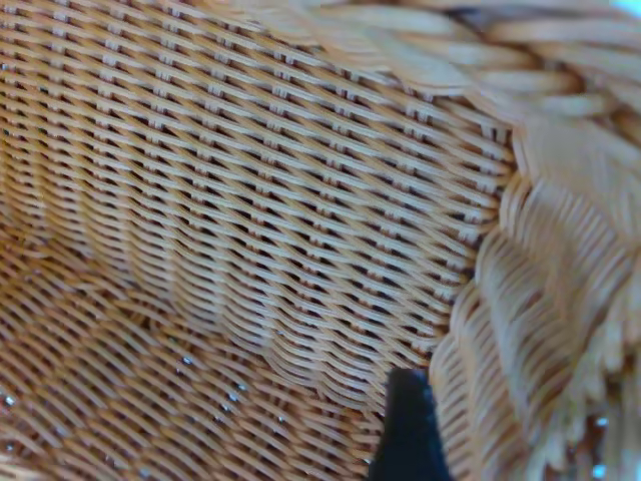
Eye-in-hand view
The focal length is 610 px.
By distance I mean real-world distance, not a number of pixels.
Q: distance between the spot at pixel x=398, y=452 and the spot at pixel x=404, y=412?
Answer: About 1.2 cm.
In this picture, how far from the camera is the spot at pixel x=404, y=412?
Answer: About 10.5 cm.
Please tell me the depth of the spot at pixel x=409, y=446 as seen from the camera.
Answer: About 9.5 cm.
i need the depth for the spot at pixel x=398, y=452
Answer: About 9.3 cm.
